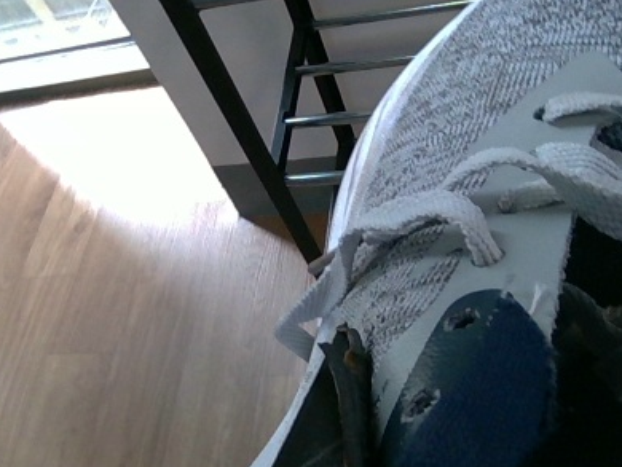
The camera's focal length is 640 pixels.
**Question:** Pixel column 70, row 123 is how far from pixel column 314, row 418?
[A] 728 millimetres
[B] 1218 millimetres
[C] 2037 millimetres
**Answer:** B

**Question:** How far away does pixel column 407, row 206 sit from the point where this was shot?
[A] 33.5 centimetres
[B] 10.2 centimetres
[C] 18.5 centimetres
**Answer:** B

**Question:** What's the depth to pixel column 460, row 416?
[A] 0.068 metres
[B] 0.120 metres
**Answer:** A

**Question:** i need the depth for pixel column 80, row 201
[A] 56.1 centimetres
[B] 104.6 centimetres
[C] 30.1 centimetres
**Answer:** B

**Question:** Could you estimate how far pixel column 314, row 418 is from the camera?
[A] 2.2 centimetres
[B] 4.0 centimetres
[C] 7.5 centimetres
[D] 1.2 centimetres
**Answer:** C

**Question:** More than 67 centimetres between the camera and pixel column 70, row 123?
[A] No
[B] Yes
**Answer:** B

